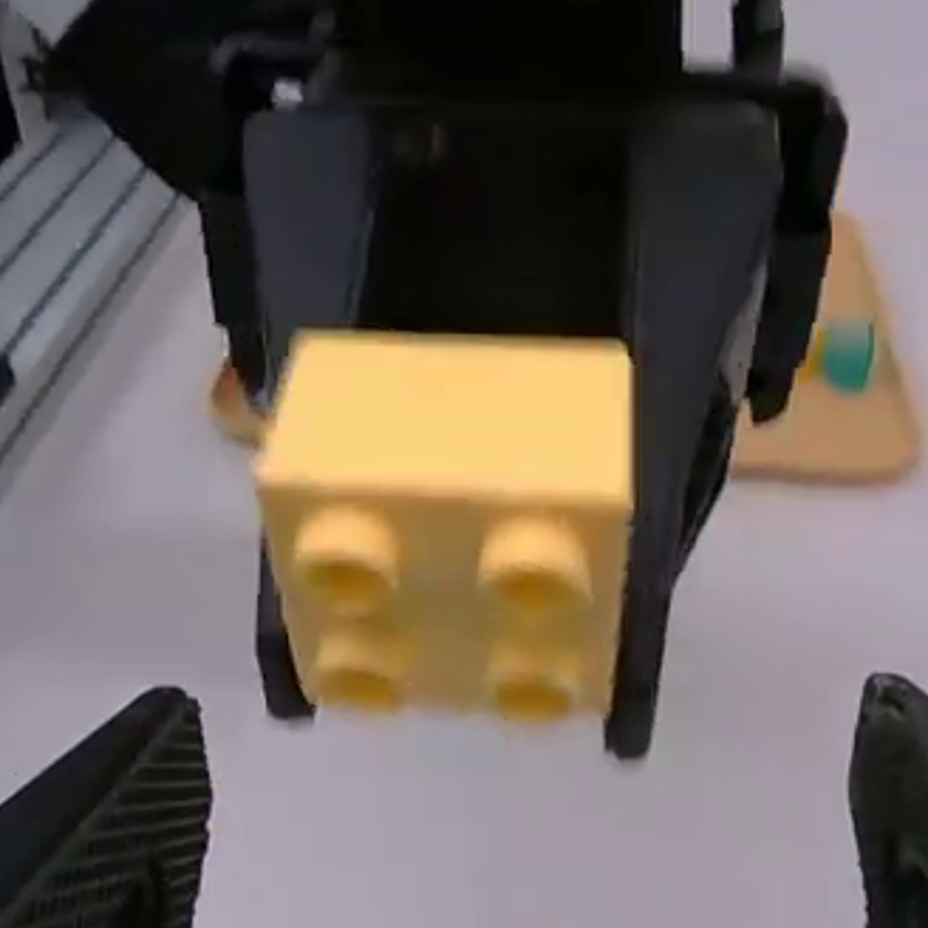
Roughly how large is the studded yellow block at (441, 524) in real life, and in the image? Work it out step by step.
Physical span ~ 3.5 cm
Endpoints: (435, 705), (449, 338)
Span in pixels = sqrt((449 - 435)**2 + (705 - 338)**2) = 367 px
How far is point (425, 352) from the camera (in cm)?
10.4
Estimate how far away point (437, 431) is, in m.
0.096
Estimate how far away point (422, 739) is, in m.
0.447
